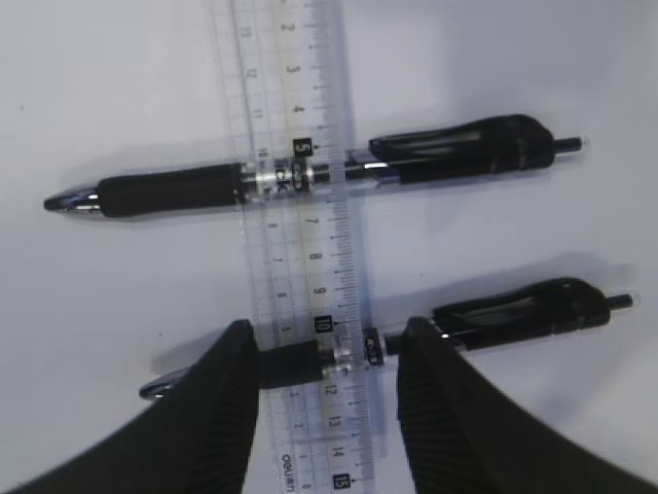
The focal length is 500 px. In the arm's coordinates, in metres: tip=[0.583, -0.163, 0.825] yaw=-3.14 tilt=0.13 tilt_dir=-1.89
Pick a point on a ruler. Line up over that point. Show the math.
Ruler: pixel (297, 236)
Spot straight below the gripper: (321, 292)
Error right in the picture ≈ -0.007 m
Error up in the picture ≈ 0.017 m
Picture right, in the arm's axes = (cos(yaw), sin(yaw)) = (cos(-3.14), sin(-3.14)) = (-1.000, -0.002)
Picture up, in the arm's axes = (-sin(yaw), cos(yaw)) = (0.002, -1.000)
Move = error right · picture right + error up · picture up = -0.007 · (-1.000, -0.002) + 0.017 · (0.002, -1.000) = (0.007, -0.017) m
Target = tip + move = (0.583, -0.163) + (0.007, -0.017) = (0.590, -0.180) m
Distance to move = √(0.007² + (-0.017)²) = 0.018 m
Lined up to begin with (within 0.02 m)? 0.018 < 0.02, so yes
